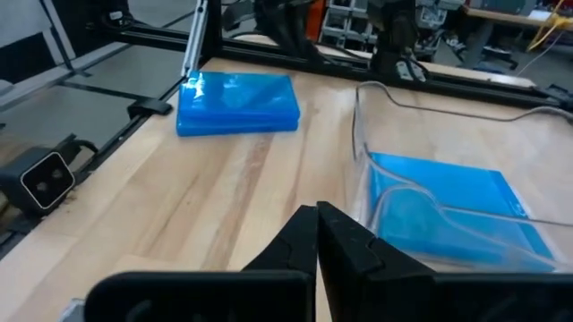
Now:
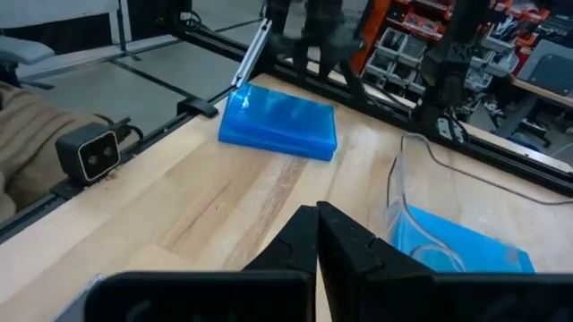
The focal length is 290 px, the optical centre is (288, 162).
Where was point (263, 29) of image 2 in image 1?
[199, 10]
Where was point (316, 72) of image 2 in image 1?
[267, 43]
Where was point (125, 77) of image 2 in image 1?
[80, 96]
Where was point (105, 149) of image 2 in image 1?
[53, 173]
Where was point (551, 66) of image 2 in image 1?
out of view
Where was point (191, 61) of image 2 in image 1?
[144, 64]
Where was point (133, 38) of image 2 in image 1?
[78, 54]
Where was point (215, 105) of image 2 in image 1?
[168, 101]
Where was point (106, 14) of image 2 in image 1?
[40, 34]
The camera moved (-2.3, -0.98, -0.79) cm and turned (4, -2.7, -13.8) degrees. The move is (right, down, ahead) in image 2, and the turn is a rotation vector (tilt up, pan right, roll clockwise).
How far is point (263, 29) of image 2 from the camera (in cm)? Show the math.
Same point in image 1: (199, 10)
Lens distortion: small
Without the rotation = (199, 10) rotated by (-4, 2.7, 13.8) degrees = (251, 22)
Parallax in x = 251 - 263 = -12 px
Pixels from centre = 251 - 288 = -37 px
Depth = (focal length * move right - pixels from centre * move ahead) / parallax = (290 * (-2.3) - (-37) * (-0.79)) / (-12) = (-667 - 29.23) / (-12) = -696.23 / (-12) = 58.0 cm
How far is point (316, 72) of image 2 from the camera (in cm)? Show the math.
Same point in image 1: (267, 43)
Lens distortion: small
Without the rotation = (267, 43) rotated by (-4, 2.7, 13.8) degrees = (307, 66)
Parallax in x = 307 - 316 = -9 px, too small to triangulate
Estimated depth ≈ 67.7 cm
